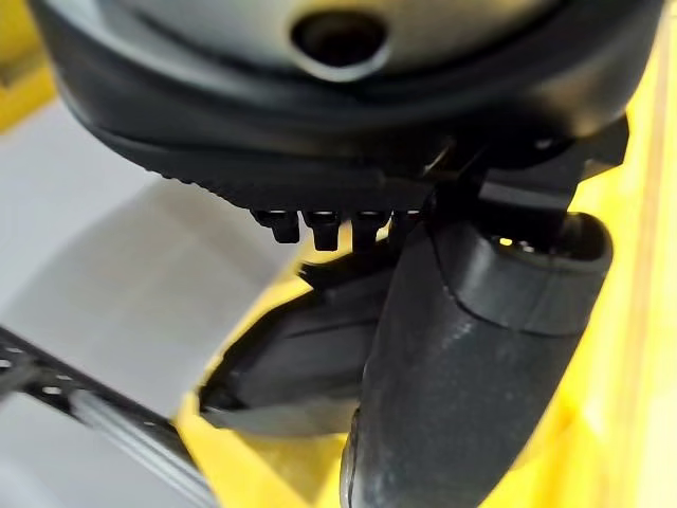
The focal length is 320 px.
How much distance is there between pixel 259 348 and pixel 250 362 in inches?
0.46

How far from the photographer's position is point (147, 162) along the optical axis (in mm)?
74

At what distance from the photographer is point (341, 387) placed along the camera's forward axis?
14.7 cm

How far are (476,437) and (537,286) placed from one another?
1.63 inches

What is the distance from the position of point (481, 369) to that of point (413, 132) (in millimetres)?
55

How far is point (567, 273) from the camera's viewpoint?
0.218ft

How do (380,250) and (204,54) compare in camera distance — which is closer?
(204,54)

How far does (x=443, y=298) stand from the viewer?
0.078 m

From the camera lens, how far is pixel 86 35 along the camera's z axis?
0.154 feet

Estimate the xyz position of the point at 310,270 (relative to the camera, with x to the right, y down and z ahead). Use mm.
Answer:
(-24, 2, 180)

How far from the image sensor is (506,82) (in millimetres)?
51

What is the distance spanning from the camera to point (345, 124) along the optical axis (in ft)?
0.200

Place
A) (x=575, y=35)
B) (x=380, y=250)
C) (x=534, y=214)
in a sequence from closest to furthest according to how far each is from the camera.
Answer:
(x=575, y=35) → (x=534, y=214) → (x=380, y=250)

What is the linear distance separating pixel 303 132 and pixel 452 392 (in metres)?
0.068

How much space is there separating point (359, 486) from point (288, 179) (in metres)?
0.099

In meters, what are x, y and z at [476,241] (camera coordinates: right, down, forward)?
(0.026, -0.005, 0.067)

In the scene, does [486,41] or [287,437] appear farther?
[287,437]

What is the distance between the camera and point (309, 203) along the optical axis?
83 millimetres

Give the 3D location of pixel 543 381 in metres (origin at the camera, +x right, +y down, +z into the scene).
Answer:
(0.044, 0.026, 0.074)

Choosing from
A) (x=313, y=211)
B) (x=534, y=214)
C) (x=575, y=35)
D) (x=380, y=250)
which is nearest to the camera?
(x=575, y=35)

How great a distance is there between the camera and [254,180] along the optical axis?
2.94 inches
